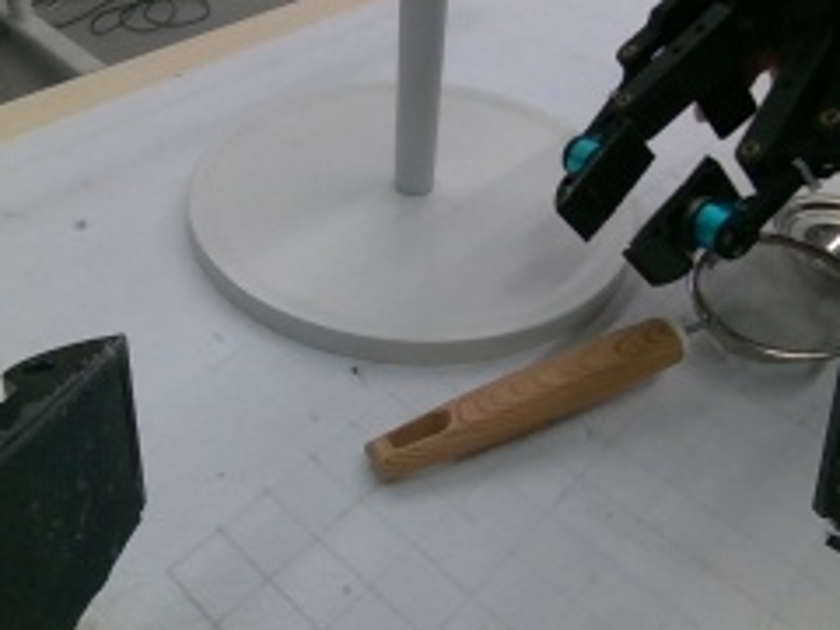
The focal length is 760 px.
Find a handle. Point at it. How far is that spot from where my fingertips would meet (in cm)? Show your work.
Where the fingertips would meet: pixel (467, 382), depth ≈ 11.4 cm
Handle: pixel (579, 376), depth ≈ 26.4 cm
Ahead = object depth - fingertip depth = 26.4 - 11.4 = 15.0 cm
Right of the fingertips ≈ 5.1 cm
Down from the fingertips ≈ 0.8 cm
Straight-line distance = sqrt(ahead^2 + right^2 + down^2) = sqrt(15.0^2 + 5.1^2 + 0.8^2) = 15.9 cm
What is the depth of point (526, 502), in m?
0.253
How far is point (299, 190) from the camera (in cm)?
35.4
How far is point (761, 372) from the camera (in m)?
0.300
